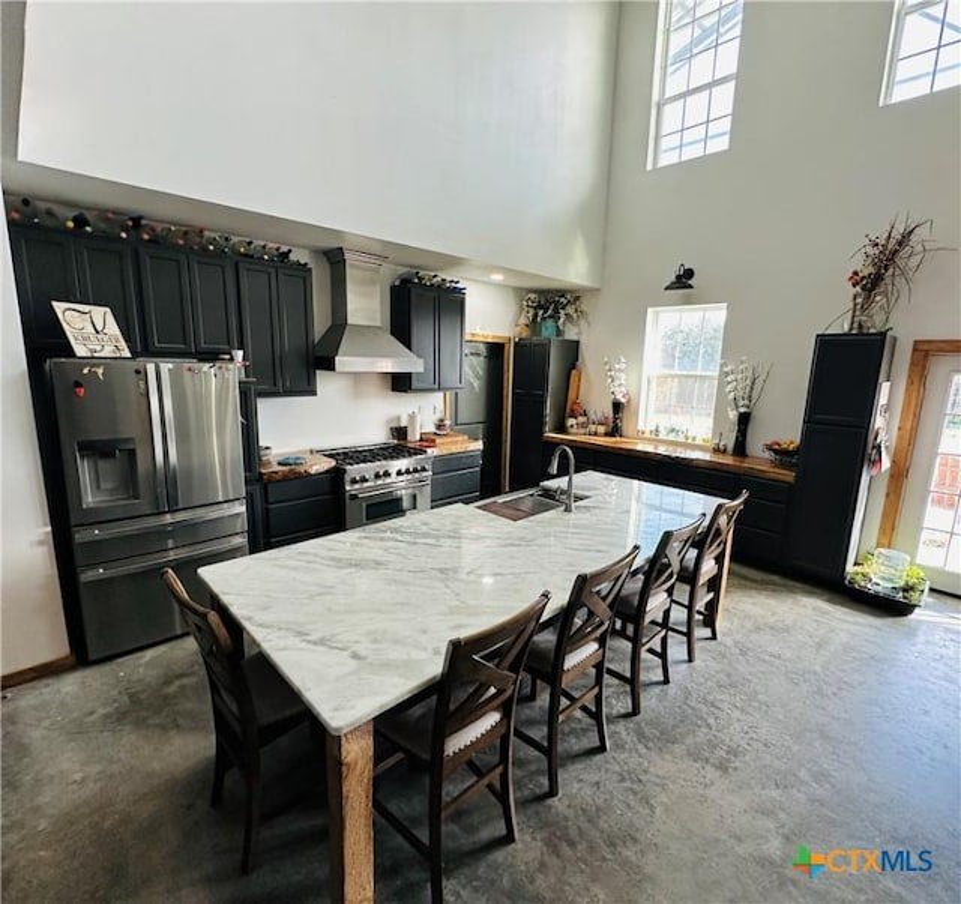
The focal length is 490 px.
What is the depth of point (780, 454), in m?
4.309
